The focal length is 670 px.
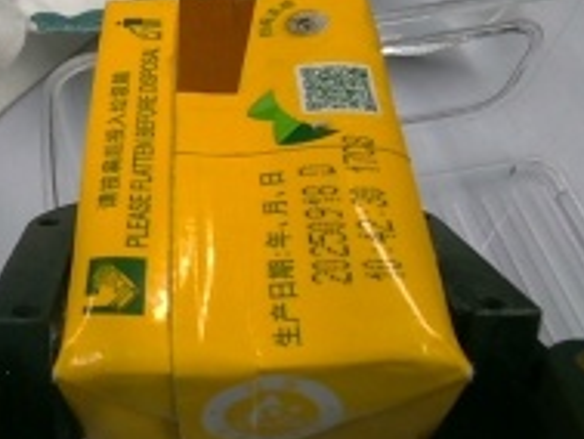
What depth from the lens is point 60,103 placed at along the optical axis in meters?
0.227

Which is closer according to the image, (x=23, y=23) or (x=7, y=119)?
(x=23, y=23)

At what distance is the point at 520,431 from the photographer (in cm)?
7.9

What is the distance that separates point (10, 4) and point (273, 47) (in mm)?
134

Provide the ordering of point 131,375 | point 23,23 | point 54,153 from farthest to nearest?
point 54,153 → point 23,23 → point 131,375

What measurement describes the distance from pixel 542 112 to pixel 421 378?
0.702 ft

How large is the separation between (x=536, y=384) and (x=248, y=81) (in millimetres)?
45

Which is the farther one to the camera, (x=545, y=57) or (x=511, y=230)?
(x=545, y=57)

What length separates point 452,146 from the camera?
244mm

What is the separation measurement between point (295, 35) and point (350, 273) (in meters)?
0.033

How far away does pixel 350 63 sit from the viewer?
3.19 inches

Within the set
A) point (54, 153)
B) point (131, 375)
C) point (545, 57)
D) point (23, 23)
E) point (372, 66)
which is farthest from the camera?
point (545, 57)

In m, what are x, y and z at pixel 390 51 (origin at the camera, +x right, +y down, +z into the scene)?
(0.036, -0.063, 0.260)

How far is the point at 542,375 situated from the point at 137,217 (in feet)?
0.146

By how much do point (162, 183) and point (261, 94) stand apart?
1.6cm

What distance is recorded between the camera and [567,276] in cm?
22.0

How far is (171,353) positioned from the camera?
6.0 cm

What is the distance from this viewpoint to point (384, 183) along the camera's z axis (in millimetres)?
71

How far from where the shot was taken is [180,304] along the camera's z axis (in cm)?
6.2

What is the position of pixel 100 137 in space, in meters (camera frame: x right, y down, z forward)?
(-0.021, -0.009, 0.071)

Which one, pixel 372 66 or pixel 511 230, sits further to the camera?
pixel 511 230

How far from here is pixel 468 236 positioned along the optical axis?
221 mm

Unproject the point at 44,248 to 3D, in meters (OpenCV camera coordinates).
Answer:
(-0.031, 0.004, 0.082)
